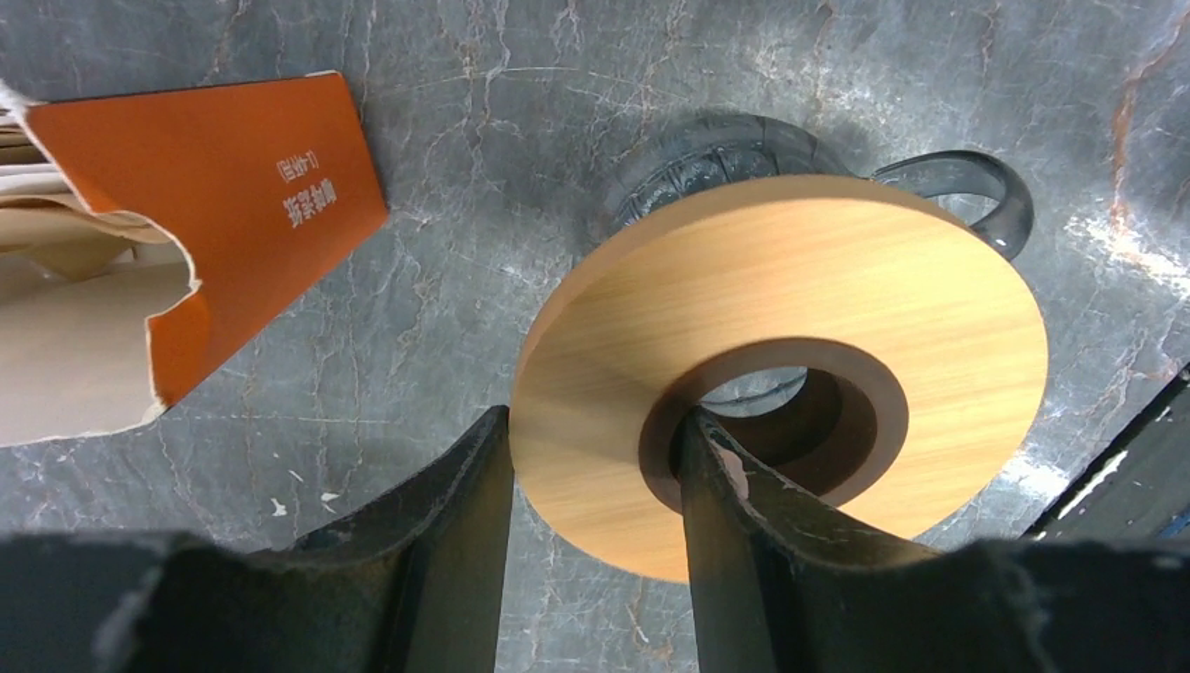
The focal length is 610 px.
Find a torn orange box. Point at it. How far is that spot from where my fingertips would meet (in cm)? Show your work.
Where the fingertips would meet: pixel (596, 414), depth ≈ 14.9 cm
Torn orange box: pixel (237, 161), depth ≈ 12.7 cm
Forward = object depth − fingertip depth = 12.7 − 14.9 = -2.2 cm
Right of the fingertips ≈ -7.5 cm
Down from the fingertips ≈ -5.6 cm
Straight-line distance = √(forward² + right² + down²) = √((-2.2)² + (-7.5)² + (-5.6)²) = 9.6 cm
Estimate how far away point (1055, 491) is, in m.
0.300
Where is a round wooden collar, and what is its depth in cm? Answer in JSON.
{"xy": [816, 272], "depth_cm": 11.0}
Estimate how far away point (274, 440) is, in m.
0.265
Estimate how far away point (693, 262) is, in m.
0.109
